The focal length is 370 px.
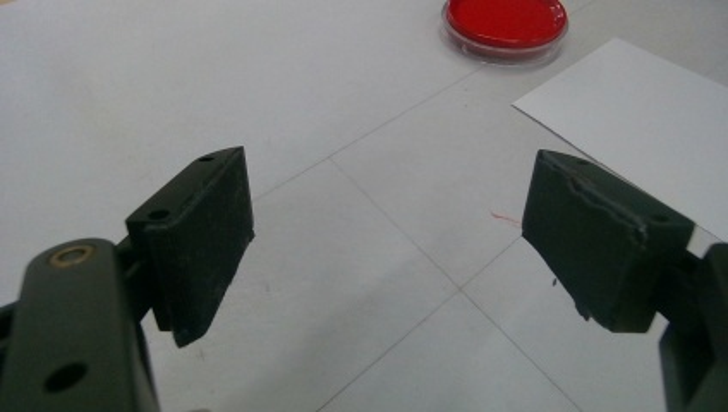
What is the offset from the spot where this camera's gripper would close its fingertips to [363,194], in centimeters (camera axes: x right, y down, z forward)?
(-0.5, -0.1, 7.0)

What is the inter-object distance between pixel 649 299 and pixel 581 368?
0.248 feet

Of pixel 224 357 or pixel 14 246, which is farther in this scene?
pixel 14 246

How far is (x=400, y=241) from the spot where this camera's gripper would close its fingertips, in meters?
0.06

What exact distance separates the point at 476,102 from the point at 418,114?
0.117 feet

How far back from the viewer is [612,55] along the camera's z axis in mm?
235

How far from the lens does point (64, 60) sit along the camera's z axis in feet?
0.80

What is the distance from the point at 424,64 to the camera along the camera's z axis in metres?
0.23

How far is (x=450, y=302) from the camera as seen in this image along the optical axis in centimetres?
14.7

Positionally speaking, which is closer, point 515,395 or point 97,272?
point 97,272

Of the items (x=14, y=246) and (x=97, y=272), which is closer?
(x=97, y=272)

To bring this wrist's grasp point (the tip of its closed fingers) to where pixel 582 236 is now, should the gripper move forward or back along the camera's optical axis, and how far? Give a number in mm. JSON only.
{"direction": "back", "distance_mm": 26}

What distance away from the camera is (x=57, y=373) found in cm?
4.8

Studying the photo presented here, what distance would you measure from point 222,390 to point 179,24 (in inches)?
10.01

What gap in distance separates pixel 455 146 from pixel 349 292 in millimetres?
96

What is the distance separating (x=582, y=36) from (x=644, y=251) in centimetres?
23.8

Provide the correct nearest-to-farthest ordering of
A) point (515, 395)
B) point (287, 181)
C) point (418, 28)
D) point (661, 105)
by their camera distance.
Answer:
1. point (515, 395)
2. point (287, 181)
3. point (661, 105)
4. point (418, 28)

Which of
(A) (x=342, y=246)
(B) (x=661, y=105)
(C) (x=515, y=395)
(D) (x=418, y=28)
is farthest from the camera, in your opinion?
(D) (x=418, y=28)

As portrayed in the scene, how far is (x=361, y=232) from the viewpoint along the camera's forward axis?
0.545 ft

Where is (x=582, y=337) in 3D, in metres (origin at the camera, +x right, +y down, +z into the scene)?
(0.082, 0.049, 0.138)

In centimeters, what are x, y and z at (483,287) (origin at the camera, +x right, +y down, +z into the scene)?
(4.8, 3.3, 15.0)

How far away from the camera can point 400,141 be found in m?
0.20

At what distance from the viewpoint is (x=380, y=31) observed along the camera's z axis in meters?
0.26

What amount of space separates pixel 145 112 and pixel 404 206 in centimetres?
16.1

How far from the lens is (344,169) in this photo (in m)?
0.19

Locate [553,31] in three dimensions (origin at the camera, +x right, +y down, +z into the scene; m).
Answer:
(0.117, -0.108, 0.228)

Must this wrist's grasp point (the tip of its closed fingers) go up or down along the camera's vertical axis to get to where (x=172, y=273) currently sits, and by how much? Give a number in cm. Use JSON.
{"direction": "down", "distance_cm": 1.8}
